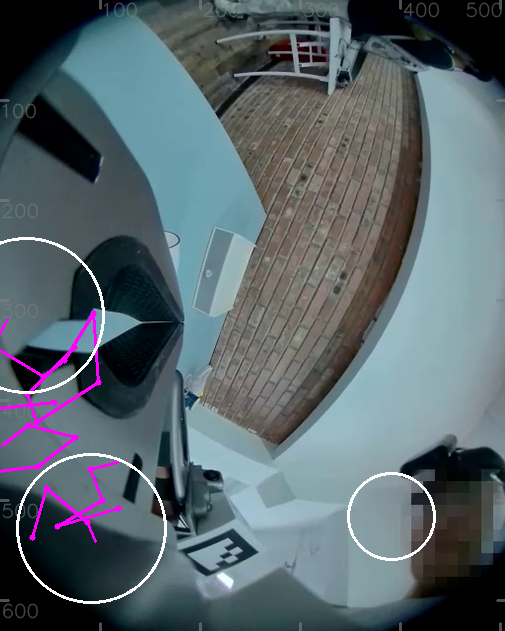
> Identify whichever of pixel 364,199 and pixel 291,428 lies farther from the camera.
Pixel 291,428
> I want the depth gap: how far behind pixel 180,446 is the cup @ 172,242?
Approximately 4.3 in
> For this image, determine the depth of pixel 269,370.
Approximately 29.9 in
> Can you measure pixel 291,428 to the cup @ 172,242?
Approximately 42.4 in
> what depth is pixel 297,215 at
Approximately 22.9 in
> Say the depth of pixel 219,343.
Approximately 31.6 in
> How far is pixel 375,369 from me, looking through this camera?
Approximately 19.6 in
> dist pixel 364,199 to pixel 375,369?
Approximately 30.0 in
